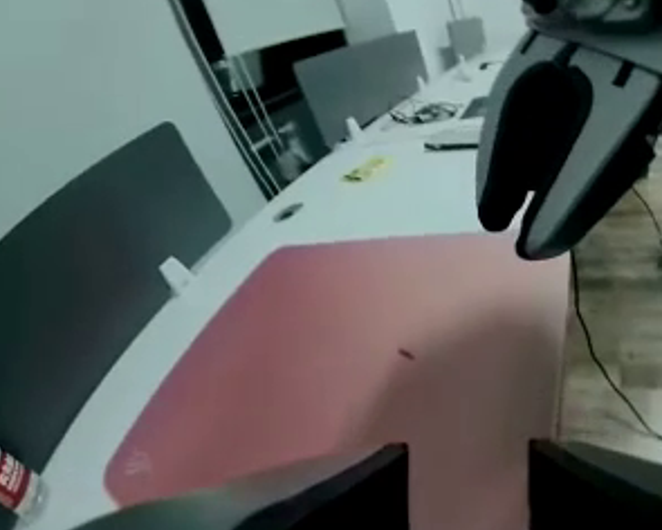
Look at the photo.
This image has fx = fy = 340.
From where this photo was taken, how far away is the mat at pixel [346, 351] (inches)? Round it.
around 12 inches
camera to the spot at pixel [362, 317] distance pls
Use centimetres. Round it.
around 34 centimetres
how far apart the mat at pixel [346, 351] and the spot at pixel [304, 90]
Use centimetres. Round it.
around 74 centimetres
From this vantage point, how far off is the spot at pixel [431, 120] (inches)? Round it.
around 33 inches
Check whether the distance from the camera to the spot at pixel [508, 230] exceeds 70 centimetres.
no
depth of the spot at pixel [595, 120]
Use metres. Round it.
around 0.10 metres
